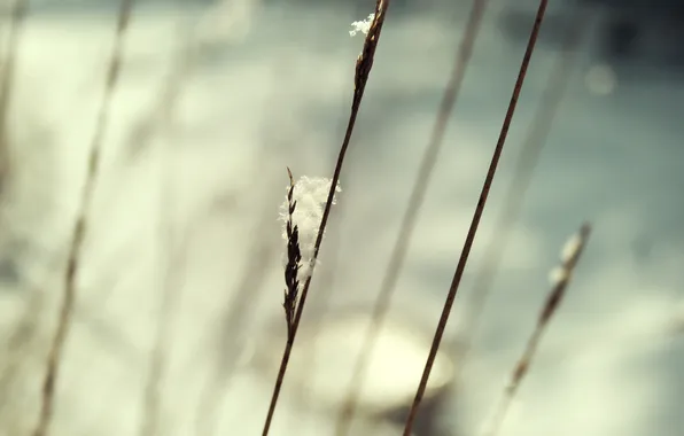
object length the white snow flake on stem at (306, 217): 19 millimetres
